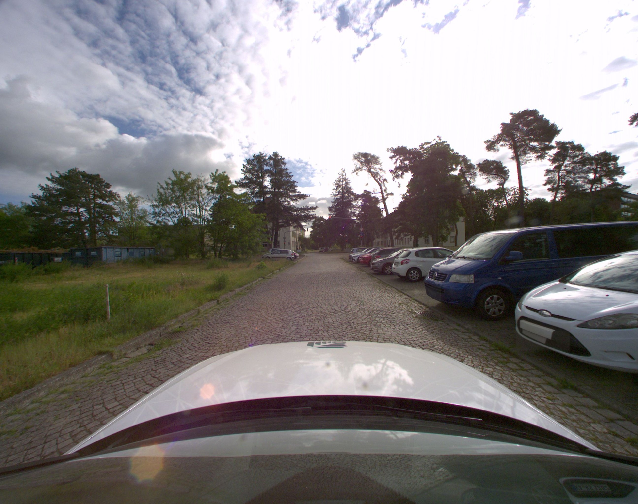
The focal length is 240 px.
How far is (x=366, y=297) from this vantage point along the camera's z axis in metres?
7.22

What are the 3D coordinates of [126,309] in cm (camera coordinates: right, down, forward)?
(-456, 135, 553)

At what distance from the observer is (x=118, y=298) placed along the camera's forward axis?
5398 millimetres

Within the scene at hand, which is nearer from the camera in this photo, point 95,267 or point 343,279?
point 343,279

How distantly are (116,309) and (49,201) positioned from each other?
199 ft

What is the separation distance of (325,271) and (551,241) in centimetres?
1126

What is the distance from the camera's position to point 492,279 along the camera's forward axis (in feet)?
16.4

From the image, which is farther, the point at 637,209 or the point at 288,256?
the point at 637,209

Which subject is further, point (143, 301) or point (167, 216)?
point (167, 216)

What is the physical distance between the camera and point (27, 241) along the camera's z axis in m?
41.6

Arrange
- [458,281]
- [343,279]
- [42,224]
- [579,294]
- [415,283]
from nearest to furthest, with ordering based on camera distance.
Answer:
[579,294]
[458,281]
[415,283]
[343,279]
[42,224]

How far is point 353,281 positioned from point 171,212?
83.0ft

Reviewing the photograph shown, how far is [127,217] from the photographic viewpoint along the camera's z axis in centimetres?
5012

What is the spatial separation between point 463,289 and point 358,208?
62938 millimetres

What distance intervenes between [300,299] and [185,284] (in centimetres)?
485

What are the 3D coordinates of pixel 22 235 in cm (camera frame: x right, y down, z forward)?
(-6221, -313, 4925)

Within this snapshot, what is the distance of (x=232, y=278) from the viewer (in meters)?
10.6

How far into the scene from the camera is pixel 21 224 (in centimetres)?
4842

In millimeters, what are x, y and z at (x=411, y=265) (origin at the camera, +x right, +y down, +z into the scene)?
(3858, 646, 10445)

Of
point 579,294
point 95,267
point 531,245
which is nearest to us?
point 579,294

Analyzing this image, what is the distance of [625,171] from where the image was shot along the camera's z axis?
3904 centimetres

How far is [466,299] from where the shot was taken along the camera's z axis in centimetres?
506

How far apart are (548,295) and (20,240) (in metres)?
68.0
